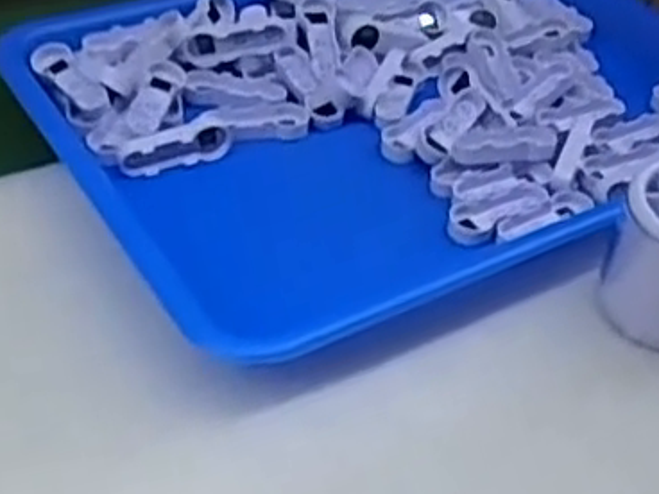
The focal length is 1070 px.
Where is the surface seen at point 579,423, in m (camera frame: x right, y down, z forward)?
(0.092, 0.065, 0.389)

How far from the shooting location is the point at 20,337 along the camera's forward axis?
1.334 feet

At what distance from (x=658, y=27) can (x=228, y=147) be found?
263mm

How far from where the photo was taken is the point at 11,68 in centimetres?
50.0

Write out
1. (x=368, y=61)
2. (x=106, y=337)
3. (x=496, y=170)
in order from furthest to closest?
(x=368, y=61), (x=496, y=170), (x=106, y=337)

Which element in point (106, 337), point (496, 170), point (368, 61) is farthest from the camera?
point (368, 61)

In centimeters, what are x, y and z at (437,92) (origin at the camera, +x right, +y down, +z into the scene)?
(5.4, -7.8, 53.4)

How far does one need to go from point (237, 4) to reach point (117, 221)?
190mm

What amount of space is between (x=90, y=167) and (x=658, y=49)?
32.0 centimetres

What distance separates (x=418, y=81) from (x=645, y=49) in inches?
5.56

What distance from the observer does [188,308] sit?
0.390m

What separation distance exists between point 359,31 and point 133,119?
4.99 inches

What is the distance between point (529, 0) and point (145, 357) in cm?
35.0

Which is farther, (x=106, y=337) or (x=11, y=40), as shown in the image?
(x=11, y=40)

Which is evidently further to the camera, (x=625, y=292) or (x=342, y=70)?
(x=342, y=70)

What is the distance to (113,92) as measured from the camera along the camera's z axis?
503 millimetres

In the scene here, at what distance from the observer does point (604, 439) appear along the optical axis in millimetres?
385

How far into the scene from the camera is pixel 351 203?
478mm

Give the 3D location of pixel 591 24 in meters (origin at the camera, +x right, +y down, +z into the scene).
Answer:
(0.151, -0.128, 0.609)

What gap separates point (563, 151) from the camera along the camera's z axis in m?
0.492

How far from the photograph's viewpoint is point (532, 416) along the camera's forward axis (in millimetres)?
392

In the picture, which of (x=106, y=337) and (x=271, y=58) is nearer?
(x=106, y=337)

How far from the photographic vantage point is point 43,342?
0.408m
